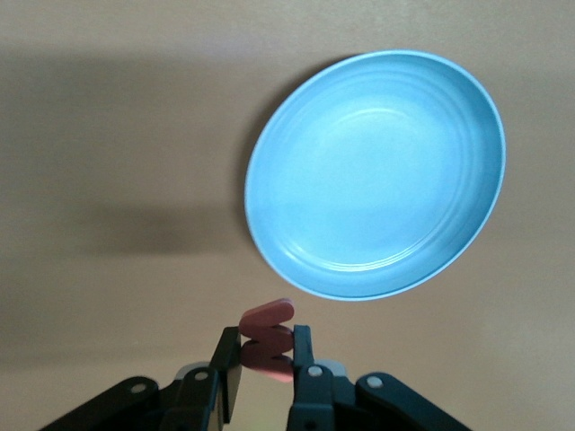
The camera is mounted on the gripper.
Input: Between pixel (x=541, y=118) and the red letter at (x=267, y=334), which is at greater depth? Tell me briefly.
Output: Farther: pixel (x=541, y=118)
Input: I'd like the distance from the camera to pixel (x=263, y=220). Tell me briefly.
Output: Depth: 26.3 cm.
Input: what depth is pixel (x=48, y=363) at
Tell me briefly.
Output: Looks like 31.4 cm.
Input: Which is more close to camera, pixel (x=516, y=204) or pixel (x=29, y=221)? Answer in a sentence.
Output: Pretty sure it's pixel (x=29, y=221).
